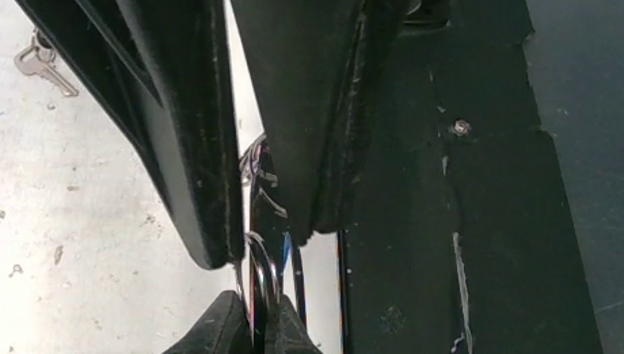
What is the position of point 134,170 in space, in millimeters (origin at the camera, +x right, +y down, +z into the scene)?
(-106, -4, 347)

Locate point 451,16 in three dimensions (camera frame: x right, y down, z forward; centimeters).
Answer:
(9.5, -10.9, 42.2)

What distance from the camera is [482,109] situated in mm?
385

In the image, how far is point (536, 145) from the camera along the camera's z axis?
1.226ft

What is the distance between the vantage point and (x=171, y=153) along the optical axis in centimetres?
10.6

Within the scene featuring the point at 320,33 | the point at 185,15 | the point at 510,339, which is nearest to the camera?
the point at 185,15

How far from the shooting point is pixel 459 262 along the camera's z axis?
33.1 cm

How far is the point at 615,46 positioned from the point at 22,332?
1.360 ft

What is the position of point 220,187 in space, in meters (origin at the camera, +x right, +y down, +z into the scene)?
(-0.016, 0.002, 0.099)

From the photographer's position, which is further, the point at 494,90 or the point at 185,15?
the point at 494,90

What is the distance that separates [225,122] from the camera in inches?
3.68

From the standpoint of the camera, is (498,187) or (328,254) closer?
(328,254)

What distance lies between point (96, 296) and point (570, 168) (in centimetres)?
28.8

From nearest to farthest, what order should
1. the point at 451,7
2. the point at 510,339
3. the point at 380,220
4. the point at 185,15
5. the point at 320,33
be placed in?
the point at 185,15, the point at 320,33, the point at 510,339, the point at 380,220, the point at 451,7

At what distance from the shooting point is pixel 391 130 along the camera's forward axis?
373mm

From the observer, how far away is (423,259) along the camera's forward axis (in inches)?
13.02

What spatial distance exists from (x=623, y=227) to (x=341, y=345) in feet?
0.594

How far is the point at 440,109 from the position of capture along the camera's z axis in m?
0.383

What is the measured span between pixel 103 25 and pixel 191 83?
0.085 feet

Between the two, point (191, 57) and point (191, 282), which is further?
point (191, 282)

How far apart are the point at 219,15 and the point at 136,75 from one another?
0.029m

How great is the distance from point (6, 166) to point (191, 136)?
11.83 inches

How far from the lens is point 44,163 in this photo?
0.346 metres
